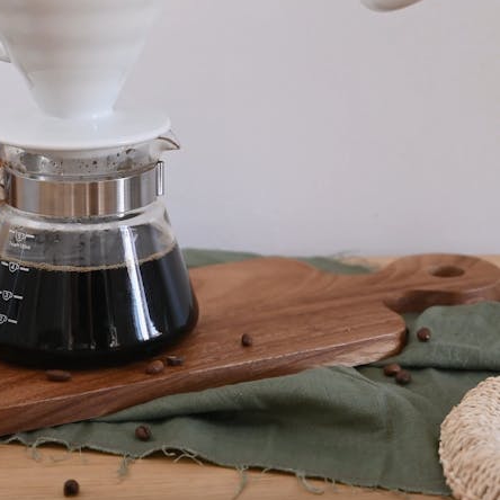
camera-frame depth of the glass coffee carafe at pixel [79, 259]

Approximately 90.8 cm.

